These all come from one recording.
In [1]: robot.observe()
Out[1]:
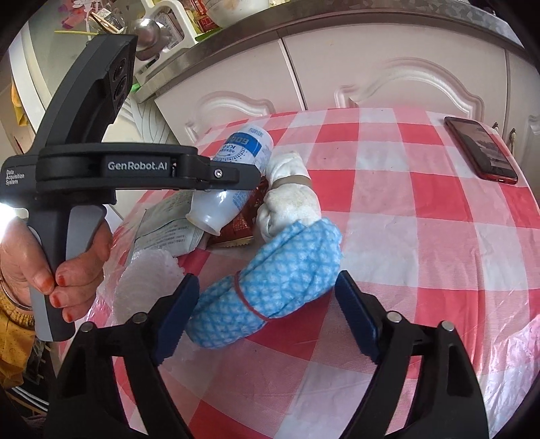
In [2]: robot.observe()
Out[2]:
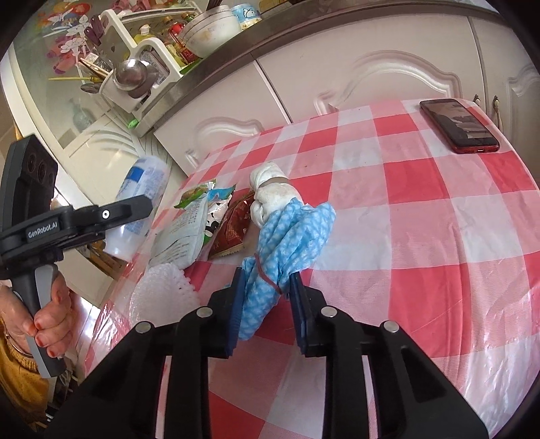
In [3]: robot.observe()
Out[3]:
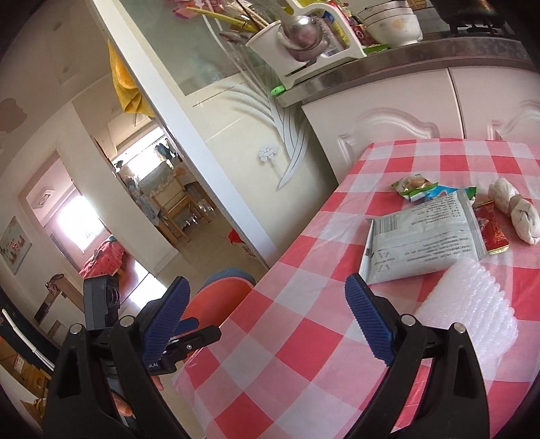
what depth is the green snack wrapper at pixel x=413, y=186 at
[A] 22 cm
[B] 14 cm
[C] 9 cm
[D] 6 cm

A

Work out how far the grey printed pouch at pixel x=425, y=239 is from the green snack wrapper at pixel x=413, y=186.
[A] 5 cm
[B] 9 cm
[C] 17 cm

B

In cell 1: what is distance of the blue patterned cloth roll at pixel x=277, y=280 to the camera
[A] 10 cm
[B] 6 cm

A

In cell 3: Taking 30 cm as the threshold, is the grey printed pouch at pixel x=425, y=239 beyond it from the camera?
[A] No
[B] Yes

A

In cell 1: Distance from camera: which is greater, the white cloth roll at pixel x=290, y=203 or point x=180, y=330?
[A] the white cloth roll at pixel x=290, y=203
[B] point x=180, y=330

A

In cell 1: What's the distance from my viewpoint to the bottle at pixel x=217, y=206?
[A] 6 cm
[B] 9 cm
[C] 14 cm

C

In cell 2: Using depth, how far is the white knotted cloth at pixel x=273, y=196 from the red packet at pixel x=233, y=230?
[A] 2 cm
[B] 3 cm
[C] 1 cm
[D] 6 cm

D

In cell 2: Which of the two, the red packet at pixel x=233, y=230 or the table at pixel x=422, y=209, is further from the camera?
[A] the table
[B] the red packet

B

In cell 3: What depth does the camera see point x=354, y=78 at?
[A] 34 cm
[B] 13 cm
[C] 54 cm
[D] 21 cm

A

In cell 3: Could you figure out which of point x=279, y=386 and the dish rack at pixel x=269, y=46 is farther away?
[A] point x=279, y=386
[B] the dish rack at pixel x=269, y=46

B

